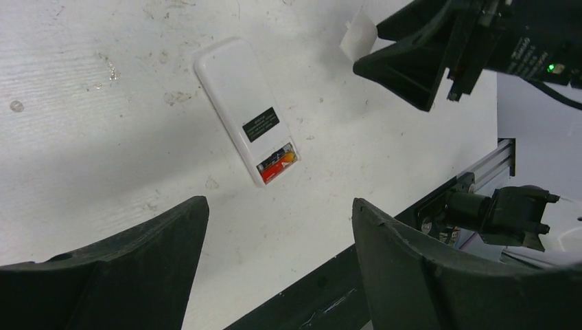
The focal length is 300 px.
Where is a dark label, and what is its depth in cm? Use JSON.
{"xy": [263, 123], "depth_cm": 27.5}
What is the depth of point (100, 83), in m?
0.21
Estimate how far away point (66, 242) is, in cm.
21.1
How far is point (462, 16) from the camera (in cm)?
17.4
